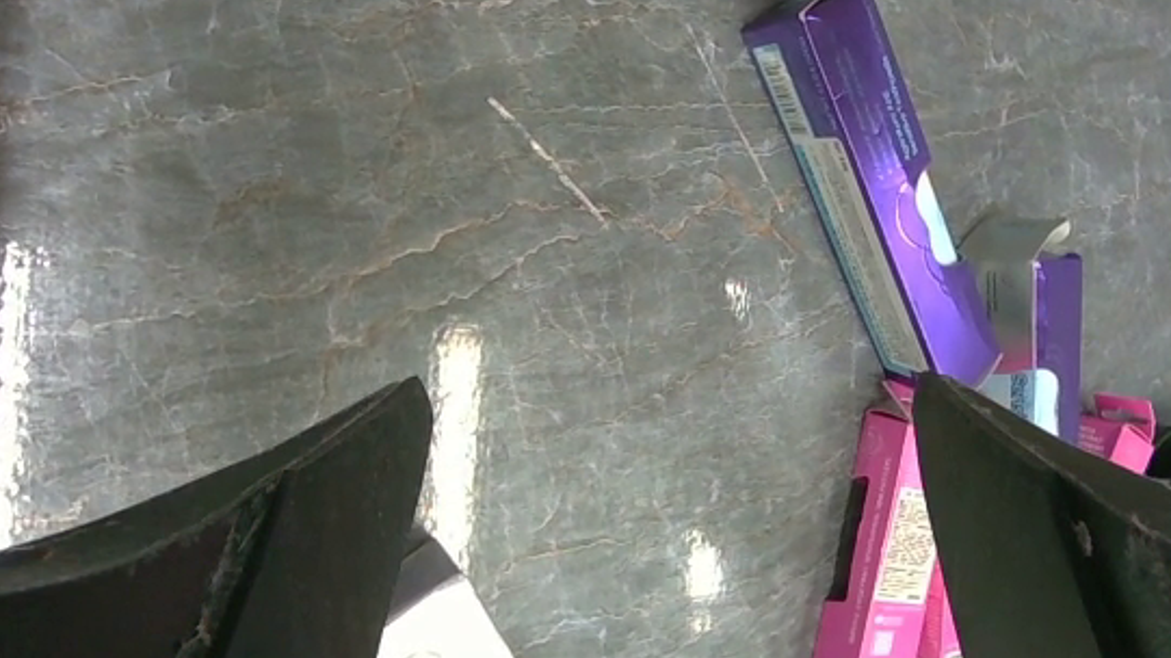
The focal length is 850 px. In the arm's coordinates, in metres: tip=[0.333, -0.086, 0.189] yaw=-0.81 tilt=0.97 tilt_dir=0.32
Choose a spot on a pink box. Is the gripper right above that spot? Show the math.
Pink box: at (871, 613)
Where the gripper would land: (413, 329)
Offset right in the image ≈ 0.199 m
Offset up in the image ≈ -0.139 m
Image right, in the arm's axes = (cos(yaw), sin(yaw)) = (cos(-0.81), sin(-0.81)) = (0.689, -0.724)
Image up, in the arm's axes = (-sin(yaw), cos(yaw)) = (0.724, 0.689)
Move = offset right × image right + offset up × image up = 0.199 × (0.689, -0.724) + (-0.139) × (0.724, 0.689) = (0.036, -0.240) m
Target = tip + move = (0.333, -0.086) + (0.036, -0.240) = (0.369, -0.326) m
Length of the move = √(0.036² + (-0.240)²) = 0.243 m
Lined up (within 0.02 m)? 0.243 ≥ 0.02, so no
